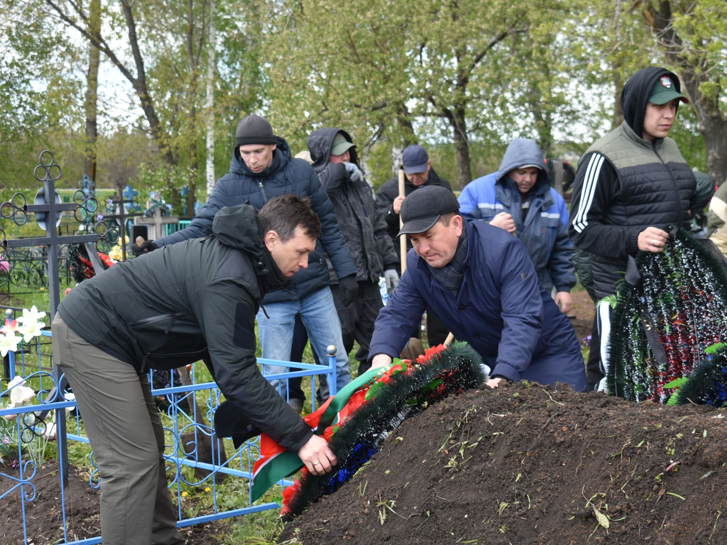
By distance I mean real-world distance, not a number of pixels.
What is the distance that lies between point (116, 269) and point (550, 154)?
1921 cm

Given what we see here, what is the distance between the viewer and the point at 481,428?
2420 mm

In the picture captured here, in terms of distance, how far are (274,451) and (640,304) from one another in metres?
1.97

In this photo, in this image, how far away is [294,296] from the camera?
14.6 ft

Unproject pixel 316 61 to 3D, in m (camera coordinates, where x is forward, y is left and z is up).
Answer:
(17.09, 1.07, 4.76)

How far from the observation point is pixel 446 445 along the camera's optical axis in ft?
8.00

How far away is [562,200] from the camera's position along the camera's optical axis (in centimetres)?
494

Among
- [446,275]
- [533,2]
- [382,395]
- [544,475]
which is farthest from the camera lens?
[533,2]

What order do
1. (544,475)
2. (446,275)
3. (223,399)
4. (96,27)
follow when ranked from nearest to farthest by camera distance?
(544,475), (446,275), (223,399), (96,27)

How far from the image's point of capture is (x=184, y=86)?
2127cm

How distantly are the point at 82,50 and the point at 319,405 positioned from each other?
20323 millimetres

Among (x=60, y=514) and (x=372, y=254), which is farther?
(x=372, y=254)

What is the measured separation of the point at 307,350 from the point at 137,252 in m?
3.42

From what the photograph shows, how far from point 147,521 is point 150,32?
72.4ft

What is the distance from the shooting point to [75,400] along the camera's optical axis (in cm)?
318

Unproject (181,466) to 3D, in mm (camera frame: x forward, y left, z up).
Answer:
(4073, 981, -1044)

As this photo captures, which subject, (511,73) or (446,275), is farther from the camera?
(511,73)

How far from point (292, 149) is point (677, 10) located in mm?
8303

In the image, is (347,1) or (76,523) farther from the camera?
(347,1)

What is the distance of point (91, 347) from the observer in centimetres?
277

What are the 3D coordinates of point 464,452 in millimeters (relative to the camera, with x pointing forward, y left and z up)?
(2387, -318, -568)

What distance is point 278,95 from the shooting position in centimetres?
1815

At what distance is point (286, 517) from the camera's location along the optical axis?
108 inches
